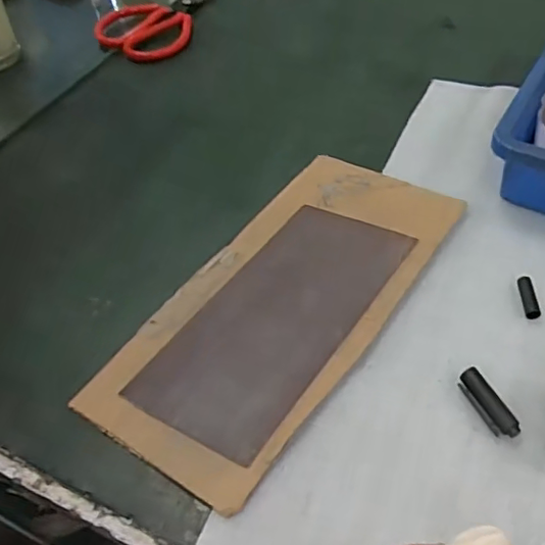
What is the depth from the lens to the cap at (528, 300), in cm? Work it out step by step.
Edges: (522, 276), (534, 319)
True size parallel to the image plane ~ 3.1 cm
Size in pixels = sqrt((534 - 522)**2 + (319 - 276)**2) = 45 px
Focal length ~ 590 px
Depth = focal length * true size / size in pixels = 590 * 3.1 / 45 = 40.6 cm
